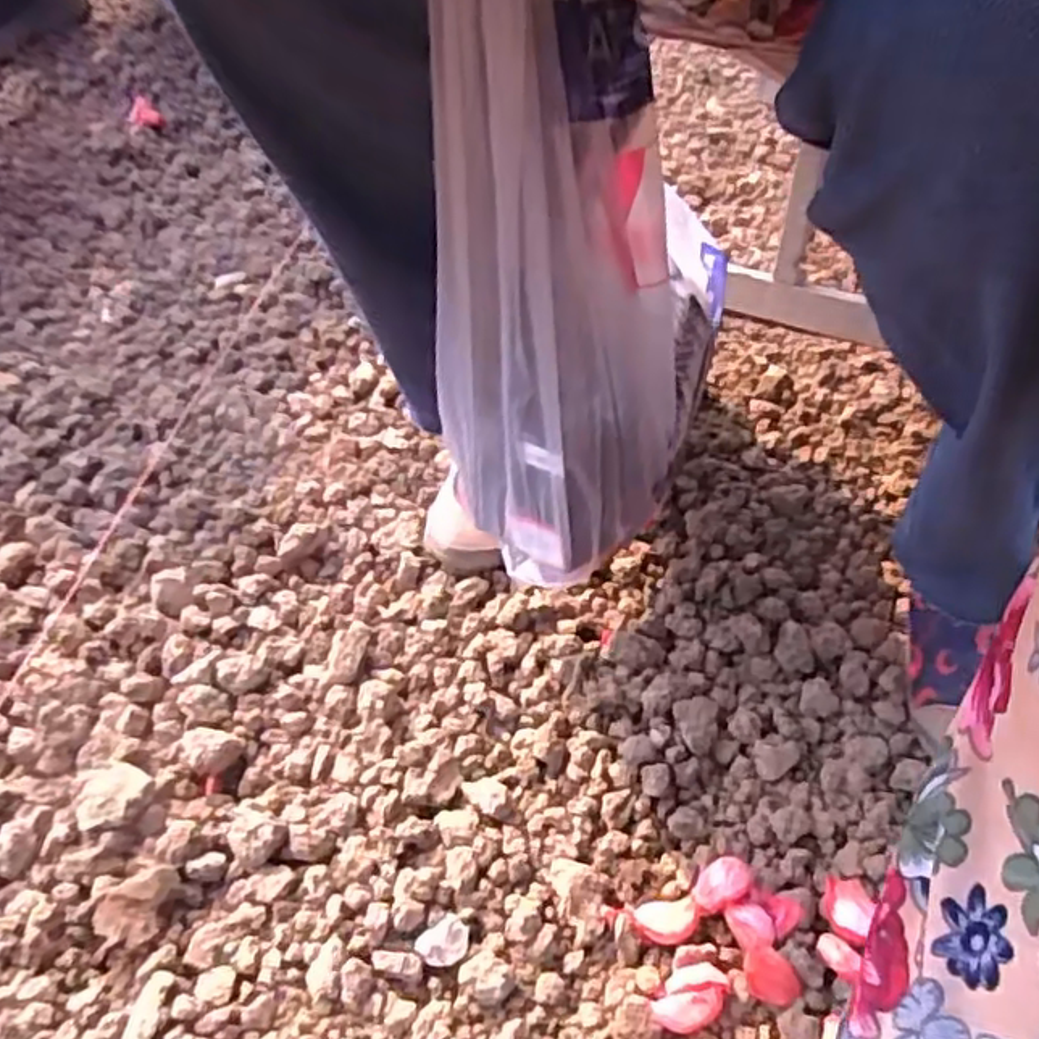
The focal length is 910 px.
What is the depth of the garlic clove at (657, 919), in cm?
42.0
